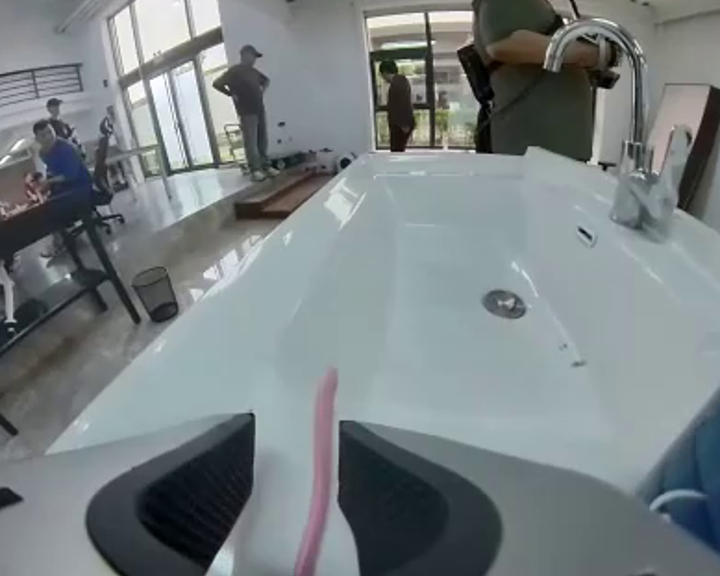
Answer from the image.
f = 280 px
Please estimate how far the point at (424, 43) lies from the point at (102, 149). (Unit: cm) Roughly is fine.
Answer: 428 cm
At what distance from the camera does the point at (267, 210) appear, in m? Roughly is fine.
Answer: 2.71 m
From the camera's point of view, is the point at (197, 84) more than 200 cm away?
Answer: yes
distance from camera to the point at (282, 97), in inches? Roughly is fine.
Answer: 148 in
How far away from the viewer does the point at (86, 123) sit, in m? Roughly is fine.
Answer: 4.18 m
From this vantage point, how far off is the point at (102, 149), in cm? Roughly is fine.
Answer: 170 cm
